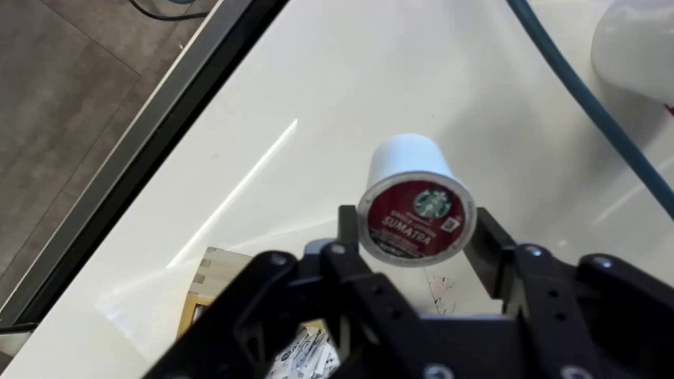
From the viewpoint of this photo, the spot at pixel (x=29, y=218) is 138.5 centimeters away.
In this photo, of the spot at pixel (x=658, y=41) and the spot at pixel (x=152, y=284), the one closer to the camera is the spot at pixel (x=658, y=41).
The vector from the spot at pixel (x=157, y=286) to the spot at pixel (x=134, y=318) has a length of 4.4 centimeters.
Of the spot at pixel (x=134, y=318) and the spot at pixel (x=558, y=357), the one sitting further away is the spot at pixel (x=134, y=318).
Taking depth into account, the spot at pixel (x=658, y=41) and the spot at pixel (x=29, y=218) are 174.9 centimeters apart.
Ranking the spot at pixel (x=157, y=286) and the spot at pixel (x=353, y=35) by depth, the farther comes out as the spot at pixel (x=157, y=286).
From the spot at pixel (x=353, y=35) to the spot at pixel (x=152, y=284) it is 27.1 centimeters.
